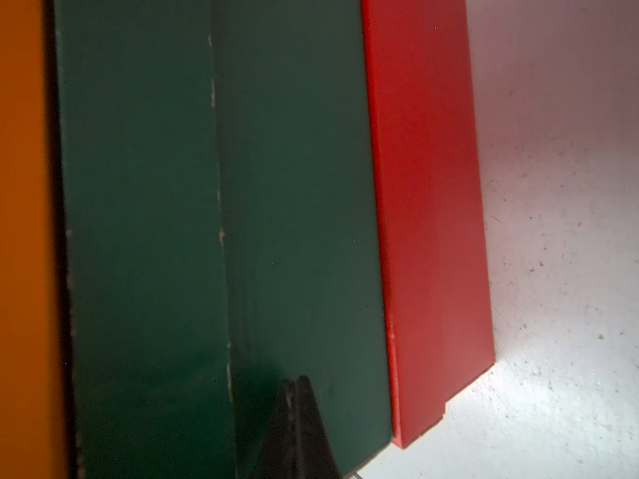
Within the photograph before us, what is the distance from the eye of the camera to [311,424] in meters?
0.071

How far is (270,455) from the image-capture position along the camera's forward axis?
0.204 ft

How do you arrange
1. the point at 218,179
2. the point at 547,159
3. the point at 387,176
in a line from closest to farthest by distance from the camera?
1. the point at 218,179
2. the point at 387,176
3. the point at 547,159

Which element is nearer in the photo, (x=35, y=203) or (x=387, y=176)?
(x=35, y=203)

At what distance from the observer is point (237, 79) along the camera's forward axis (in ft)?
0.297

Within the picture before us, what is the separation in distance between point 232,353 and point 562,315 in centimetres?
20.1

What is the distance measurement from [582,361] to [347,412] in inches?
6.07

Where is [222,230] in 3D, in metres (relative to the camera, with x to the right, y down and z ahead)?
(-0.031, -0.003, 0.084)

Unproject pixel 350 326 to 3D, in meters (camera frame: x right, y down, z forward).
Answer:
(0.013, 0.035, 0.119)

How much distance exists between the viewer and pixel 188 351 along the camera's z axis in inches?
2.93

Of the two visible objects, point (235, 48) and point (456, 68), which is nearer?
point (235, 48)

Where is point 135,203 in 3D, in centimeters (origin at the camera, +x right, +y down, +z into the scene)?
(-4.9, -0.9, 6.8)

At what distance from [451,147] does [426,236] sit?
6.6 cm

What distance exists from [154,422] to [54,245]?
1.92 inches

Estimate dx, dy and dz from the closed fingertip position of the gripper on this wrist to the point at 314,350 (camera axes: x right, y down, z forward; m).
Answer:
(0.004, -0.010, 0.011)

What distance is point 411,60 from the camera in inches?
6.09

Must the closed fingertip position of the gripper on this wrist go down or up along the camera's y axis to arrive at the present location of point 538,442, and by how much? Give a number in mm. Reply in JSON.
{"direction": "down", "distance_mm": 74}

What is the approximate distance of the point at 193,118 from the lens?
0.079m

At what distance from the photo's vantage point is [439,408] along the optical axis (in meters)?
0.153

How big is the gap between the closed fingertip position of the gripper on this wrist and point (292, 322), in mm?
23

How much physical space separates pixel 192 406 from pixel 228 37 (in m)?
0.110

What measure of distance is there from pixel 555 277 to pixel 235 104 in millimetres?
208

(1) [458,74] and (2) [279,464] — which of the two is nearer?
(2) [279,464]

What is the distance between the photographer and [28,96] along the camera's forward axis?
2.31 inches

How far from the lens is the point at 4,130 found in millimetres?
58

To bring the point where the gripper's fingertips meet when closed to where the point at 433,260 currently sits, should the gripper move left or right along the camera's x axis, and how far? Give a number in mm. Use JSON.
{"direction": "right", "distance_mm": 71}

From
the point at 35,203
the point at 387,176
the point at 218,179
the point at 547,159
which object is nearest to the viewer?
the point at 35,203
